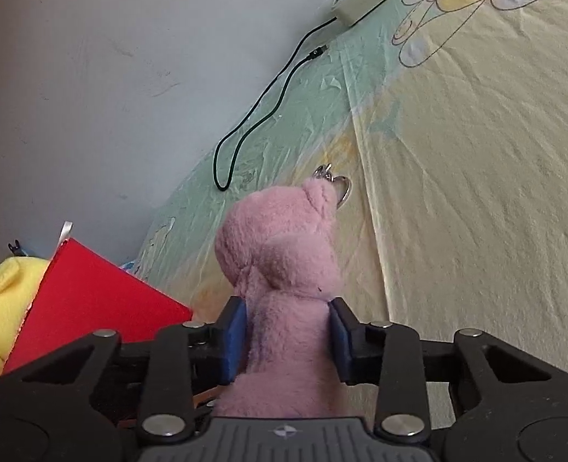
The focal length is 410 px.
Which is the more distant of the spot at <434, 21> and the spot at <530, 178>?
spot at <434, 21>

From this vantage point, how far off is the spot at <340, 134> in cm? Digits only.
30.9

the spot at <415, 283> vs the spot at <262, 325>, which is further away
spot at <415, 283>

